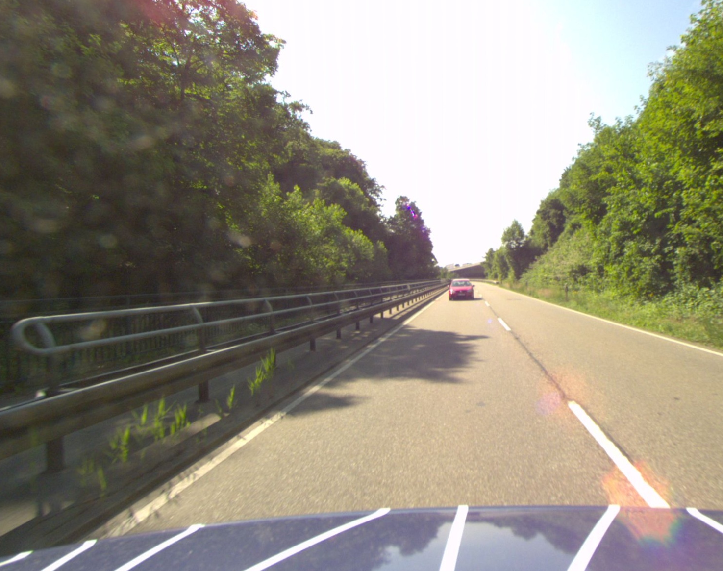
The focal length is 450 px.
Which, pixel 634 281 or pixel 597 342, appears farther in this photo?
pixel 634 281

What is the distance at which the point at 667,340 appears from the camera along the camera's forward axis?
9.32 meters

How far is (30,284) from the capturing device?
14.8 m

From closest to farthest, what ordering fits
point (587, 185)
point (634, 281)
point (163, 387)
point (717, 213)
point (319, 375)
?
1. point (163, 387)
2. point (319, 375)
3. point (717, 213)
4. point (634, 281)
5. point (587, 185)

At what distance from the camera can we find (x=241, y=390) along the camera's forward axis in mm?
7325

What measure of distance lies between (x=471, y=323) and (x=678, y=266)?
7246 millimetres

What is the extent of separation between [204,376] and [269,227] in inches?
662

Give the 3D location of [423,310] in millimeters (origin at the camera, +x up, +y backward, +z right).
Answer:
(-1318, -23601, 3514)

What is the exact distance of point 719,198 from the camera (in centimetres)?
964

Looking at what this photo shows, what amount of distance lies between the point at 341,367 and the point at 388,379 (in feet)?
4.68

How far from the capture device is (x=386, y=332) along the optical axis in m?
14.1

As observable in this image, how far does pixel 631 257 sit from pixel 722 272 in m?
3.14

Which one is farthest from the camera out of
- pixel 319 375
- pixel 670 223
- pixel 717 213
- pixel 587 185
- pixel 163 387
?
pixel 587 185

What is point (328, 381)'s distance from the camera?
793 centimetres

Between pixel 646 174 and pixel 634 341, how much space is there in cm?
688

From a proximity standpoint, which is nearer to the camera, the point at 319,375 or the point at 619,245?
the point at 319,375

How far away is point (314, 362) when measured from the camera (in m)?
9.38

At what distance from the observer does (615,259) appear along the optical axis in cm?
1719

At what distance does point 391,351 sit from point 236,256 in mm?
16453

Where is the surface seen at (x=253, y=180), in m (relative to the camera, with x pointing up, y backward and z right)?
(4.58, -21.09, -4.31)

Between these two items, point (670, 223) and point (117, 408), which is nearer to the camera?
point (117, 408)

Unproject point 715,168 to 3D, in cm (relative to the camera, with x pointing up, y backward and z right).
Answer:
(269, -862, 807)

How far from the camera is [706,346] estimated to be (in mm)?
8034
